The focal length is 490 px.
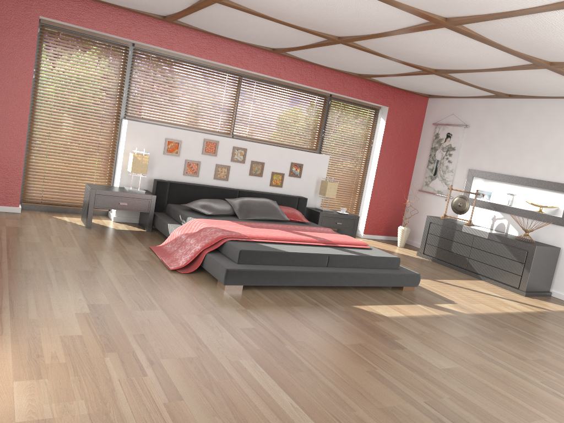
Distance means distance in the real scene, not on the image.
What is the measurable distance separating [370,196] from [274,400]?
18.8ft

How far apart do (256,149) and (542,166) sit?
368 centimetres

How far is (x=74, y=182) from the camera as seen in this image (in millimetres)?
5733

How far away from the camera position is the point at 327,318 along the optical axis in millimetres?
3695

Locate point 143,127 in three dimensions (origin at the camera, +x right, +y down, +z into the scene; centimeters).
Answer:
(-163, -99, 573)

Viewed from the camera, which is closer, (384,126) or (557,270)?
(557,270)

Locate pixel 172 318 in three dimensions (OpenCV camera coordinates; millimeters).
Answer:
(-707, 693, 3160)

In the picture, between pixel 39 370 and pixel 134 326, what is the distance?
2.32ft

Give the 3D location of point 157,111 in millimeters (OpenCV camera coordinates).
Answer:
(-1546, -1238, 6051)

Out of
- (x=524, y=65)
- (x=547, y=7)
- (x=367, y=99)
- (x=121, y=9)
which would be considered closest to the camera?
(x=547, y=7)

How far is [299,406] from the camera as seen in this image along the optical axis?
7.72ft

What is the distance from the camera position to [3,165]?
5.19 meters

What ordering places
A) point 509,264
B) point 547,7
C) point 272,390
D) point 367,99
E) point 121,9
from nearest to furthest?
point 272,390 → point 547,7 → point 121,9 → point 509,264 → point 367,99

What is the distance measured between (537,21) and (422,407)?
266cm

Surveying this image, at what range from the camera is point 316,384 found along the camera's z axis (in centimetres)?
261

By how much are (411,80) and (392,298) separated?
3151 mm

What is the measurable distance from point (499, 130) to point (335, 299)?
13.5 ft

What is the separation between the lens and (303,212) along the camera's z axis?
6.86m

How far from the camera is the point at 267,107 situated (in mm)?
6770

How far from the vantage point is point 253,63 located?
635 cm

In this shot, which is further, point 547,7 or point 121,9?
point 121,9

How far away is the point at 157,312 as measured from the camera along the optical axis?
3.23 meters

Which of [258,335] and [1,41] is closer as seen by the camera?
[258,335]
